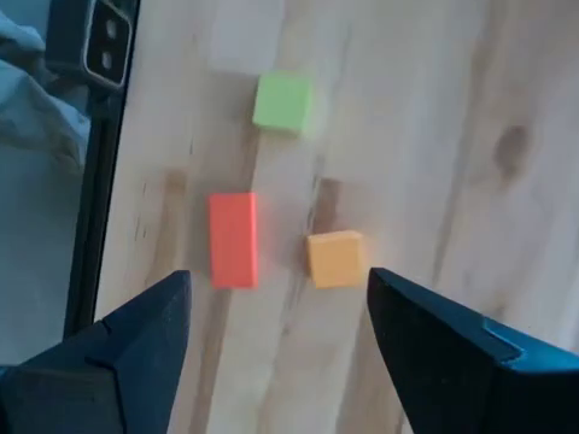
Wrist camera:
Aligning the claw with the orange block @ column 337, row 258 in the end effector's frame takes 1.7 inches right and 1.9 inches down.
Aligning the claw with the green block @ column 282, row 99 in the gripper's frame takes 0.4 inches right and 1.6 inches up.
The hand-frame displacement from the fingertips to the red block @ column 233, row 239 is 0.7 inches left, 1.8 inches down and 5.2 inches forward.
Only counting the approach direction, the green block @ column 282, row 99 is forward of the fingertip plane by 5.4 inches.
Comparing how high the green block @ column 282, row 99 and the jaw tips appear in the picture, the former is higher.
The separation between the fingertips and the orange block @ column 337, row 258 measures 5.1 inches.
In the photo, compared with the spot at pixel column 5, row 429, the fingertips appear higher.
